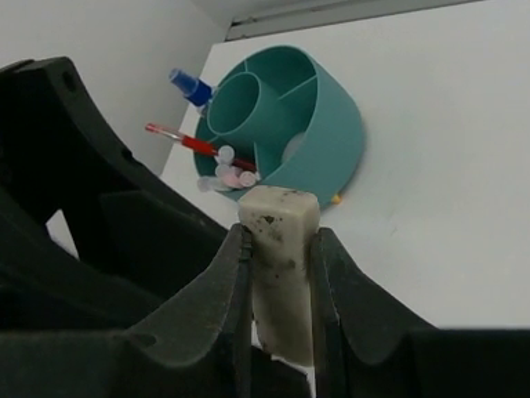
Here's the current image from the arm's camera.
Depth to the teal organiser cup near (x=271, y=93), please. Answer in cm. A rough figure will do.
Approximately 46 centimetres.

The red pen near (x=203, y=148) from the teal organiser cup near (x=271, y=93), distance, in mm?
I get 87 millimetres.

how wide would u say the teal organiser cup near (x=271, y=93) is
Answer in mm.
Something like 98 millimetres.

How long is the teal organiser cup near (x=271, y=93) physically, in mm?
That's around 142 millimetres.

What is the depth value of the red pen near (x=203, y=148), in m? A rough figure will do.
Maybe 0.50 metres.

